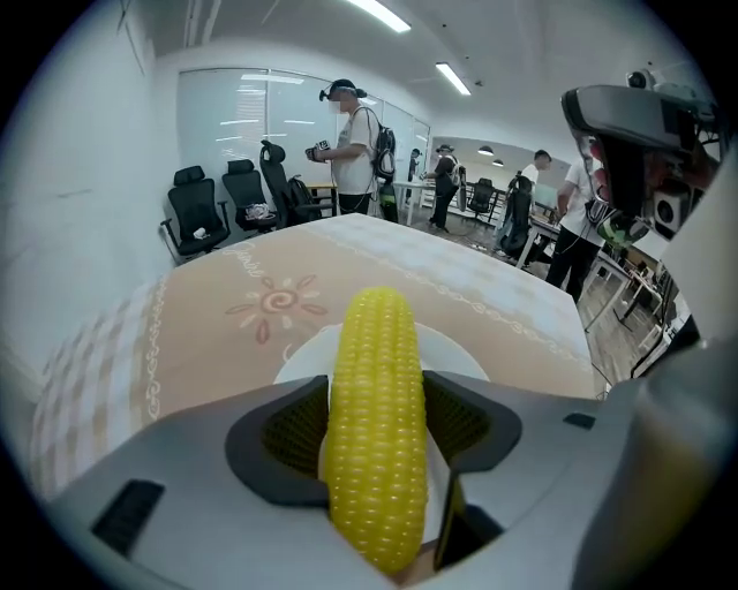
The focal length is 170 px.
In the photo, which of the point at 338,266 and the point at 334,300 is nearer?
the point at 334,300

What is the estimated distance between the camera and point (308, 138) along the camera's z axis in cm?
194.1

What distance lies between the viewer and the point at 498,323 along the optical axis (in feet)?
0.579

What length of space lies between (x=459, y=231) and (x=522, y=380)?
3.641 m

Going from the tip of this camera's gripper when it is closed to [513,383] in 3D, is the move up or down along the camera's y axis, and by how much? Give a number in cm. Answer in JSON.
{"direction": "down", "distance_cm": 2.8}

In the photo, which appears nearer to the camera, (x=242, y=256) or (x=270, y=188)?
(x=242, y=256)

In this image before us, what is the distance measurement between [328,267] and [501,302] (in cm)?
25.2

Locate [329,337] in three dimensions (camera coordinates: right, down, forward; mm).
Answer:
(-36, 39, 145)

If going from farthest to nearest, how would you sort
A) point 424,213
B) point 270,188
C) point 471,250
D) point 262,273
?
point 424,213 > point 270,188 > point 471,250 > point 262,273

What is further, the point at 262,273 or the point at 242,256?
the point at 242,256

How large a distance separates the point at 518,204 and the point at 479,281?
6.554ft

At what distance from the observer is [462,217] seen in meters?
4.126

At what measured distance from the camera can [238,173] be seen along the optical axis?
1.460m

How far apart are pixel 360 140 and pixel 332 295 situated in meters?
1.253

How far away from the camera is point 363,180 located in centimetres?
112.3

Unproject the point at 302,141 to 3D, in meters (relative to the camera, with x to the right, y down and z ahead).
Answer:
(-0.962, -2.142, 1.906)

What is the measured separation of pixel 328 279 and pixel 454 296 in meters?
0.169

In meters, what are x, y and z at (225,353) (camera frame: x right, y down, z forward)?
(-0.135, 0.057, 0.129)

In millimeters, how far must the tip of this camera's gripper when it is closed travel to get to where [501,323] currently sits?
162

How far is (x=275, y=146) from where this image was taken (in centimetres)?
101.0

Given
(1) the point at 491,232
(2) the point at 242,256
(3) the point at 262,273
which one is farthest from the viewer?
(1) the point at 491,232

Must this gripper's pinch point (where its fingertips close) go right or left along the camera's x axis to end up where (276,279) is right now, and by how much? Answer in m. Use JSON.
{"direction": "left", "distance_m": 0.140}

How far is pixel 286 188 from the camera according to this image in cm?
117.6

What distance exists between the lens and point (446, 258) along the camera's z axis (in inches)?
11.87

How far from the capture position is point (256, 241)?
1.097 ft

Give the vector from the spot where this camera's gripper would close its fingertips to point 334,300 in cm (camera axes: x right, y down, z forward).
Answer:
(-4.9, -4.4, 8.8)

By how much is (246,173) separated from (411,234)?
7.514ft
